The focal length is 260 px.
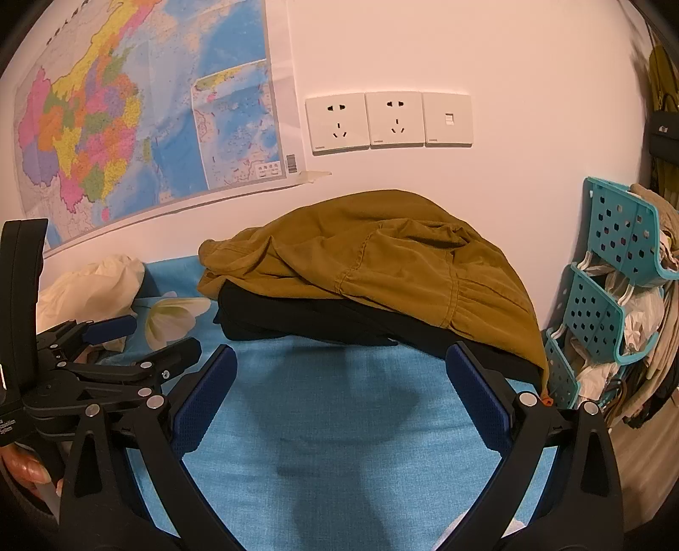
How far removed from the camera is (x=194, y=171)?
338mm

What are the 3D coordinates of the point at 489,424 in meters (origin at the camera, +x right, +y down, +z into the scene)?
(0.052, 0.050, 0.068)

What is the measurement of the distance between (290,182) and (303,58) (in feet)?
0.613

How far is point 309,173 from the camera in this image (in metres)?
0.355

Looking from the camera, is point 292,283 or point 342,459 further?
point 292,283

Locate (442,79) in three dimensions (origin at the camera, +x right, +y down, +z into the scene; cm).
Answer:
(15.5, -28.5, 27.5)

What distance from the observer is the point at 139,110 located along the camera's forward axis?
0.267m

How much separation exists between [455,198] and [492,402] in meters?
0.379

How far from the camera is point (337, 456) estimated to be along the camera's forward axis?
173 millimetres

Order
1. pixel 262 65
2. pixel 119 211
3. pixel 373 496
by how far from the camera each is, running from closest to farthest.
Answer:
pixel 373 496 < pixel 262 65 < pixel 119 211

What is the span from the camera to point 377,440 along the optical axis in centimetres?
18.2

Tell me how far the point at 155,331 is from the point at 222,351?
12.32 inches

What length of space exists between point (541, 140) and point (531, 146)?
30mm

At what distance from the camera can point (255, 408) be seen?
0.212 metres

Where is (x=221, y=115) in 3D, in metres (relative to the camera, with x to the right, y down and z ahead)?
(-0.162, -0.231, 0.298)

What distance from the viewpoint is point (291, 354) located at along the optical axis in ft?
0.857

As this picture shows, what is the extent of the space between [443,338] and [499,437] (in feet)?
0.573

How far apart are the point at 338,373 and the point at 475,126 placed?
0.392 meters

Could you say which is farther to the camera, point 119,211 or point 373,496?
point 119,211

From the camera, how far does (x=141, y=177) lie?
0.332m

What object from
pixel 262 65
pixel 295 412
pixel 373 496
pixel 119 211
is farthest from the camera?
pixel 119 211

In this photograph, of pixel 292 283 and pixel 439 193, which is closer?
pixel 292 283

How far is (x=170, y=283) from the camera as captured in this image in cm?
42.5
